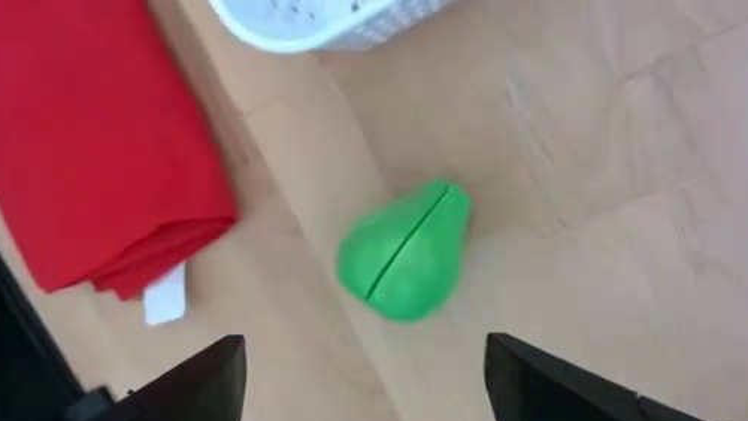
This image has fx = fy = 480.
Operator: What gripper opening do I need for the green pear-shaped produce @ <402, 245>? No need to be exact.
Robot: 4 centimeters
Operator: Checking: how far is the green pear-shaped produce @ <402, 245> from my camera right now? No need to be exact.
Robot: 18 centimeters
